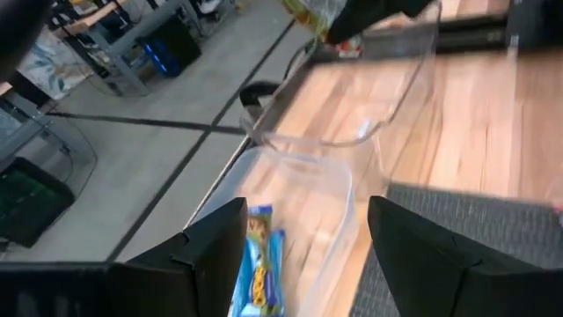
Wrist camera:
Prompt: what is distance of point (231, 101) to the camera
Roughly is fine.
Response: ~2.2 m

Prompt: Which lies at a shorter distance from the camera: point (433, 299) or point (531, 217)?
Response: point (433, 299)

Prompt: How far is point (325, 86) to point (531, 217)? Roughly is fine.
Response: ~0.3 m

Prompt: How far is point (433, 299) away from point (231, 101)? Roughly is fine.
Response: ~2.2 m

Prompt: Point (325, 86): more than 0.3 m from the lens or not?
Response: yes

